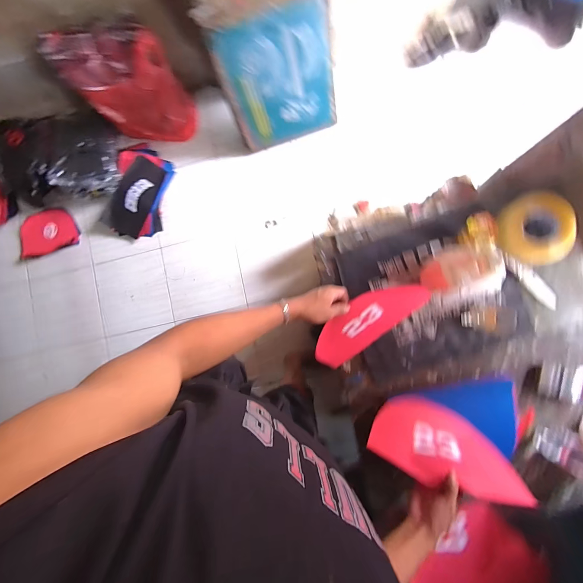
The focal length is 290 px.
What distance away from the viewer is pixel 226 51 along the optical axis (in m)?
1.06

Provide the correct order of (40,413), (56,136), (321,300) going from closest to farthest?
(40,413), (321,300), (56,136)

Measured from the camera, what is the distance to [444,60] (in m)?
1.39

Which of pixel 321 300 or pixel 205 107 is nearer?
pixel 321 300

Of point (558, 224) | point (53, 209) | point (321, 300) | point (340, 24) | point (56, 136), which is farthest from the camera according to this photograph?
point (53, 209)

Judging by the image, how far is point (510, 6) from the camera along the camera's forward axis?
1.27 m

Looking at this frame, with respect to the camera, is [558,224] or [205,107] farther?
[205,107]

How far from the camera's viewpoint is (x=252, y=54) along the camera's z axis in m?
1.09

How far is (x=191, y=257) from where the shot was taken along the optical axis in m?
1.56

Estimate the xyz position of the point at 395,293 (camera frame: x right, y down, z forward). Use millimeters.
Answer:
(264, 5, 736)

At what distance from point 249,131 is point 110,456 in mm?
1530

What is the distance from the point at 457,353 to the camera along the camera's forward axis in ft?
2.46

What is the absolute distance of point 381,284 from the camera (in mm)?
782

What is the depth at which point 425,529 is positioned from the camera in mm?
509

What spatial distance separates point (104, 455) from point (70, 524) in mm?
29

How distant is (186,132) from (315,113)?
0.72m

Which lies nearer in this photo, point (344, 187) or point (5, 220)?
point (344, 187)

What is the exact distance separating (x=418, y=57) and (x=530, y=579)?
6.408 feet

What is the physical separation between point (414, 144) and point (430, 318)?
99.4 cm

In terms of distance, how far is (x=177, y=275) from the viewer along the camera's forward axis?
156.4 centimetres

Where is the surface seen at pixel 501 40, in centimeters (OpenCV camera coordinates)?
(97.2, -116.3, 134.9)

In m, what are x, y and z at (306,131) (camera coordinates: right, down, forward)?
(0.073, -0.784, 1.427)

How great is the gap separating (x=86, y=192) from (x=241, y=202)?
82.6cm
